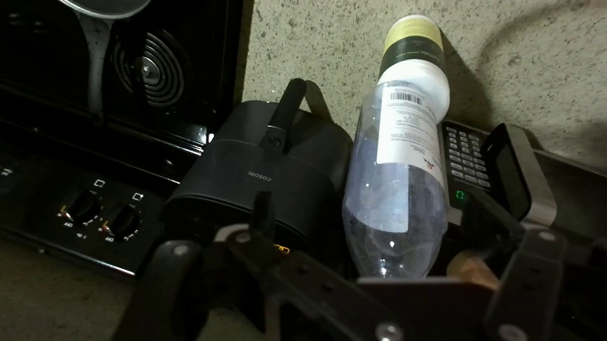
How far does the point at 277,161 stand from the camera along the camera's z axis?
1.816ft

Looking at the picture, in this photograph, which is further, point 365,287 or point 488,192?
point 488,192

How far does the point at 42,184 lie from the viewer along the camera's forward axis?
59.9 centimetres

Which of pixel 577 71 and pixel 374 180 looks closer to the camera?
pixel 374 180

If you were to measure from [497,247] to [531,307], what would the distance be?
6.0cm

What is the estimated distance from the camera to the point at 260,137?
587mm

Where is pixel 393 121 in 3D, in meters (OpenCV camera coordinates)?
(0.078, -0.044, 0.307)

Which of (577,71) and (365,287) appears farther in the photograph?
(577,71)

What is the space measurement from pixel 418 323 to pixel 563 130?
67.7 centimetres

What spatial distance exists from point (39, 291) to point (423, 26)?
2.378 ft

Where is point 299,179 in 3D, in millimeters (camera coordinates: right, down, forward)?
(-9, 13, 540)

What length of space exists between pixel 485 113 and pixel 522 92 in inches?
2.45

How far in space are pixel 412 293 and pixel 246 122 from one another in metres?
0.558

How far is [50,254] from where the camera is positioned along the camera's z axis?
1.832ft

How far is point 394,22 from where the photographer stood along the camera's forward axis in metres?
0.551

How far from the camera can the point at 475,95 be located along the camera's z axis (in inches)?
23.43

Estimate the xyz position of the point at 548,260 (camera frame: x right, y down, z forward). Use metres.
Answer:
(0.067, 0.025, 0.096)

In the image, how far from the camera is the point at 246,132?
0.596 meters

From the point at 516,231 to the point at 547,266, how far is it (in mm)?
35

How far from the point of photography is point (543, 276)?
0.290 ft

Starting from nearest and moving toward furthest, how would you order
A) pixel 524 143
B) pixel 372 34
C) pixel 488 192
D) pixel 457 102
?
pixel 488 192 < pixel 524 143 < pixel 372 34 < pixel 457 102

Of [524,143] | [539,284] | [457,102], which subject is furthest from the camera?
[457,102]

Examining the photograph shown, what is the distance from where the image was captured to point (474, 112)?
0.613 m
